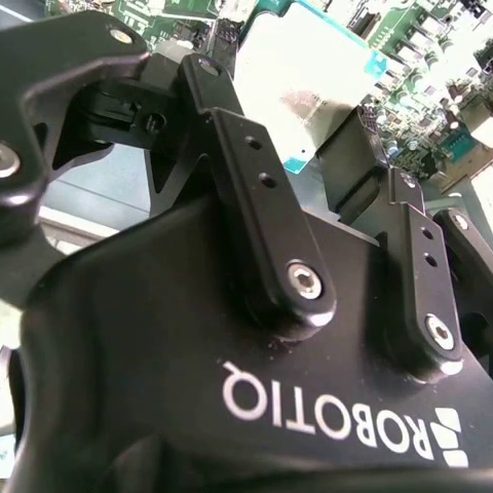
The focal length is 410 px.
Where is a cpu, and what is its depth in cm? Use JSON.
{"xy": [293, 83], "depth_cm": 14.6}
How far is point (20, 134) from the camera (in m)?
0.070
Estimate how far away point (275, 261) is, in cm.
7.2
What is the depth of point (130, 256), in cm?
6.9
